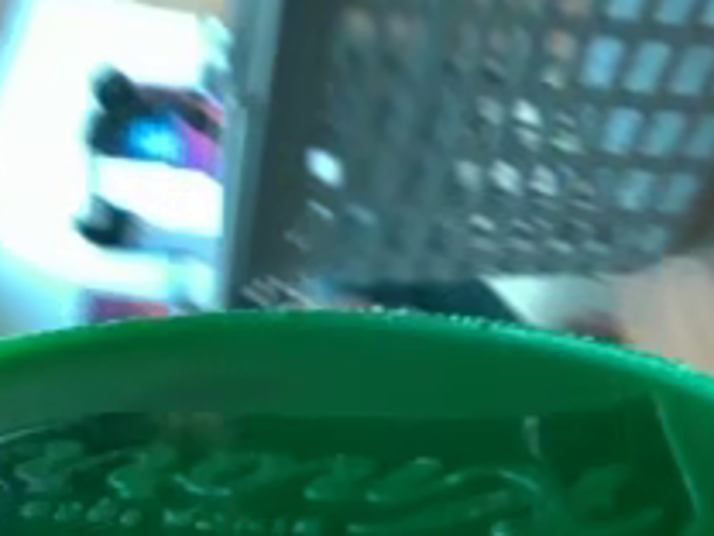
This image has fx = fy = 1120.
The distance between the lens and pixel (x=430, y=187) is 55.5 centimeters.
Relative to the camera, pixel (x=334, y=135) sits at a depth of 52.1 centimeters.
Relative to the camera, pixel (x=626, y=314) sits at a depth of 74.3 centimeters.
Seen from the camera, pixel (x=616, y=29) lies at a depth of 50.6 centimeters.
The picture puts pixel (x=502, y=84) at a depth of 51.7 centimeters.
